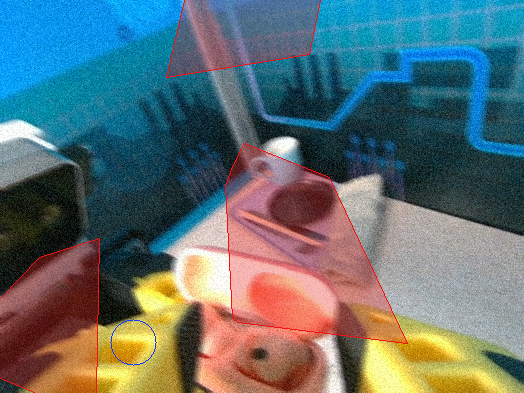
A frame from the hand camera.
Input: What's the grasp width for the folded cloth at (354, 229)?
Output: Around 0.089 meters
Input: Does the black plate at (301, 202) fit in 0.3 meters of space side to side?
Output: Yep
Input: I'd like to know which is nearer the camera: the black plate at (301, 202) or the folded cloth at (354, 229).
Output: The folded cloth
